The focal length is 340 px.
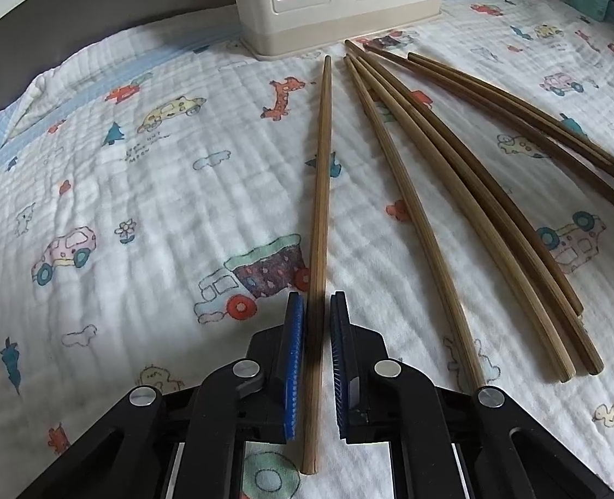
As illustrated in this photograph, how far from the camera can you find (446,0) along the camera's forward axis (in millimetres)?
271

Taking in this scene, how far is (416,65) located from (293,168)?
0.393 ft

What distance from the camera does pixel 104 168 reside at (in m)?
0.179

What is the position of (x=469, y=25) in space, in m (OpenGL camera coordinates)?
(0.154, 0.208, -0.239)

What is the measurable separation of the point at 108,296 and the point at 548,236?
0.210 m

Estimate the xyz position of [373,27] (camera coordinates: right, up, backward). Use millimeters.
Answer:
(53, 178, -225)

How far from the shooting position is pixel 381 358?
8.5cm

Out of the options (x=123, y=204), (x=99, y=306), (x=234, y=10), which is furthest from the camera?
(x=234, y=10)

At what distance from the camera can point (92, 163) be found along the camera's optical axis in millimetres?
184

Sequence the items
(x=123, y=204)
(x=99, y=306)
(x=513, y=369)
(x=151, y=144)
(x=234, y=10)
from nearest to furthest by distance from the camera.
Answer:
(x=513, y=369) → (x=99, y=306) → (x=123, y=204) → (x=151, y=144) → (x=234, y=10)

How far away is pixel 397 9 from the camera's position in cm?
21.9

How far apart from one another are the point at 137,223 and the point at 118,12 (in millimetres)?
233

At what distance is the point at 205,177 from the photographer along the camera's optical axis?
16.6 centimetres

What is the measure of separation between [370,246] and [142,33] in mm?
279

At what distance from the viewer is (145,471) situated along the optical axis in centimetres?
4.9

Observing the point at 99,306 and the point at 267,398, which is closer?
the point at 267,398

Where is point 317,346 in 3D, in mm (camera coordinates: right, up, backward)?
(4, -36, -120)

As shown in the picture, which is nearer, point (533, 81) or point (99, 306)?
point (99, 306)

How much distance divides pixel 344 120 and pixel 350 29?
0.348ft

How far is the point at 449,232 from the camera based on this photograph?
0.140m

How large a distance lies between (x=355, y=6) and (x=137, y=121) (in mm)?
181

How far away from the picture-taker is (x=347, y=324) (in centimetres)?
9.8

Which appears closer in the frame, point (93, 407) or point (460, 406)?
point (460, 406)
